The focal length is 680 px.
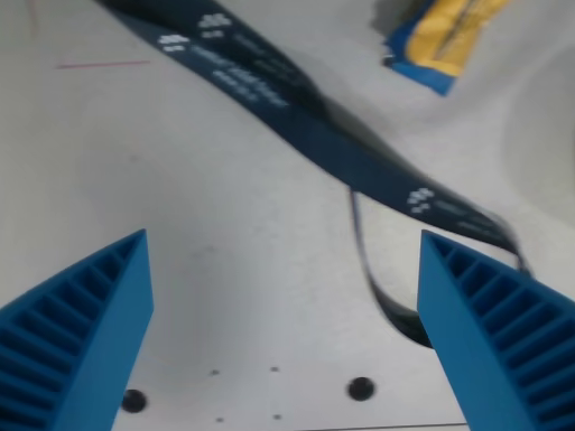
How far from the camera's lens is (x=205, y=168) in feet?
1.190

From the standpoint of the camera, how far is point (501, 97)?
1.149 feet

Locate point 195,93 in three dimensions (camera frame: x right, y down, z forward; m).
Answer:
(-0.047, -0.062, 0.347)

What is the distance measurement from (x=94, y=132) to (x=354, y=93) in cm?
13.6

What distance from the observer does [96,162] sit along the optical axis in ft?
1.185

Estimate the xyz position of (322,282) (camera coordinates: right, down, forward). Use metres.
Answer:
(0.020, 0.039, 0.391)

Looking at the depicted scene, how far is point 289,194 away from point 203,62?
8.3cm

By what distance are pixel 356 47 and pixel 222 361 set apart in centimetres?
20.1

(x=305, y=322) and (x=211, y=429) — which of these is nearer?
(x=305, y=322)

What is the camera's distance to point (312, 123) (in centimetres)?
34.1

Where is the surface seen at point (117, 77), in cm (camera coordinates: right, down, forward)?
(-8.5, -6.9, 34.4)

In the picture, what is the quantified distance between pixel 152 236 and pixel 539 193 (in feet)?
0.701

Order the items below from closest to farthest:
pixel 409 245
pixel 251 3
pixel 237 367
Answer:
1. pixel 251 3
2. pixel 409 245
3. pixel 237 367

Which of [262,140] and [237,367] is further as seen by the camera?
[237,367]

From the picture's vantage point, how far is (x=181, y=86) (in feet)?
1.135

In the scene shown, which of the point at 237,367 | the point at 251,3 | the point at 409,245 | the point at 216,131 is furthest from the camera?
the point at 237,367

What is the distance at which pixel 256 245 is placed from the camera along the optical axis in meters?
0.381

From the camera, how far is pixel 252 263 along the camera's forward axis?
15.18 inches

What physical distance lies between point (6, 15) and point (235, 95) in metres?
0.115

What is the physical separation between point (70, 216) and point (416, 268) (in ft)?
0.642

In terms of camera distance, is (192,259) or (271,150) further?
(192,259)

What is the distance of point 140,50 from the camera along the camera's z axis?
13.34 inches

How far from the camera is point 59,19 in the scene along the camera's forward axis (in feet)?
1.092
